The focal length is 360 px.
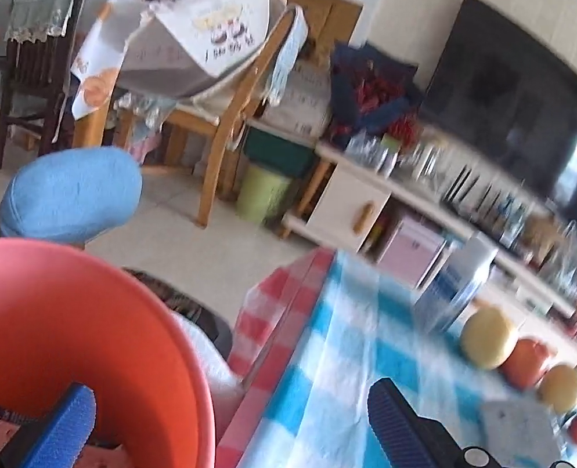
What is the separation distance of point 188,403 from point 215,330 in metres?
0.405

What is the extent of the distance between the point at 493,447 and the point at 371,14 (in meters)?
1.674

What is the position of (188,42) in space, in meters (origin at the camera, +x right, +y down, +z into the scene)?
(-0.270, -0.583, 0.925)

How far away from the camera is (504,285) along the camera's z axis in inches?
54.48

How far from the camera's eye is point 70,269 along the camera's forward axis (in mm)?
180

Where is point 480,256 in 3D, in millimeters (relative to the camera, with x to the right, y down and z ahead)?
(232, 18, 386)

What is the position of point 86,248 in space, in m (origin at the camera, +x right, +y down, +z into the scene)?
(-0.617, 0.030, 0.977)

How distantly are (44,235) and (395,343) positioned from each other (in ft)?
1.385

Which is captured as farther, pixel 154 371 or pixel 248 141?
pixel 248 141

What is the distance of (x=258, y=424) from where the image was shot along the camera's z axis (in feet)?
0.644

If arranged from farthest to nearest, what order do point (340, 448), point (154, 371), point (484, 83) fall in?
point (484, 83)
point (340, 448)
point (154, 371)

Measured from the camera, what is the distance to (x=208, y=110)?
47.89 inches

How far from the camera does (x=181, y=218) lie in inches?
53.79

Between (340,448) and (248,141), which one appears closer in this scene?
(340,448)

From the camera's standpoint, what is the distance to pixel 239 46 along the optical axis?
1.027 metres

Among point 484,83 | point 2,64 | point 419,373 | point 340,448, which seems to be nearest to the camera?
point 340,448

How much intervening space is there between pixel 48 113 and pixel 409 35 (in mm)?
1523

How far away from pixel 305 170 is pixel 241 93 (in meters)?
0.454

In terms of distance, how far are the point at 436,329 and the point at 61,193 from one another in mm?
506

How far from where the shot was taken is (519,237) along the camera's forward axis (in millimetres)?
1475

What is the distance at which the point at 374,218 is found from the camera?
140.9 cm

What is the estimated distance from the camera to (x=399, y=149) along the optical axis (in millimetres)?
1465
